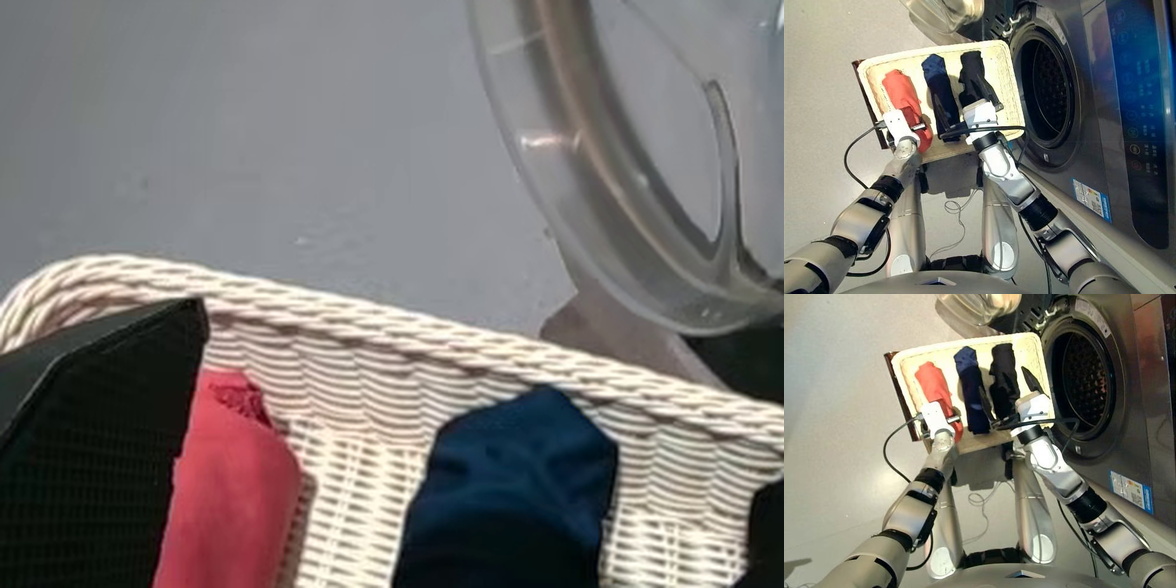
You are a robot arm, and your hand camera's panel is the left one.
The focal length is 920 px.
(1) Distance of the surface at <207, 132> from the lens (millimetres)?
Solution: Approximately 1108 millimetres.
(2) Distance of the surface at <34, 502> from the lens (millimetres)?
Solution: Approximately 76 millimetres.
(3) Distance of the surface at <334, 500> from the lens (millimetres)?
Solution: Approximately 387 millimetres.
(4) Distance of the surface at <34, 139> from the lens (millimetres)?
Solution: Approximately 1150 millimetres.
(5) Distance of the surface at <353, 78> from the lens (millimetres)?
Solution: Approximately 1137 millimetres.
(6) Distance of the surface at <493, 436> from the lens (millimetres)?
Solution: Approximately 352 millimetres.
